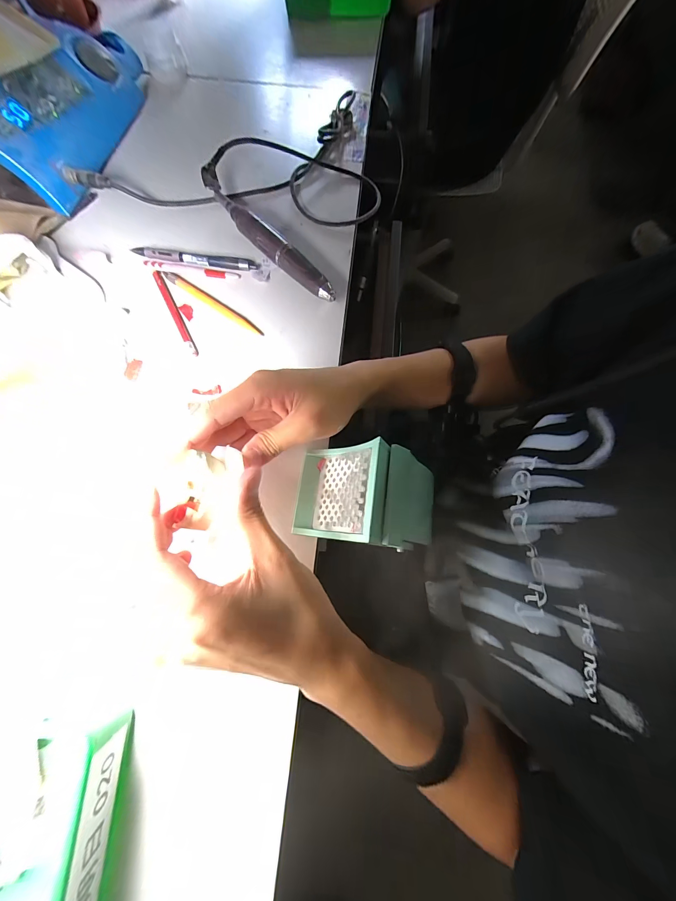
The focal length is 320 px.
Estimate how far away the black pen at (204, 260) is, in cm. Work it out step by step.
Edges: (132, 252), (261, 265)
True size across the view ≈ 14.7 cm
Apparent size = sqrt((261 - 132)^2 + (265 - 252)^2) = 130 px
Depth = focal length * true size / apparent size = 320 * 14.7 / 130 = 36.2 cm
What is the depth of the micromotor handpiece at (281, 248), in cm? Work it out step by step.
Edges: (214, 195), (334, 300)
True size across the view ≈ 17.9 cm
Apparent size = sqrt((334 - 214)^2 + (300 - 195)^2) = 159 px
Depth = focal length * true size / apparent size = 320 * 17.9 / 159 = 36.0 cm
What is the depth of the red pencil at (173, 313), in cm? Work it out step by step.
Edges: (155, 270), (195, 356)
True size across the view ≈ 10.2 cm
Apparent size = sqrt((195 - 155)^2 + (356 - 270)^2) = 95 px
Depth = focal length * true size / apparent size = 320 * 10.2 / 95 = 34.4 cm
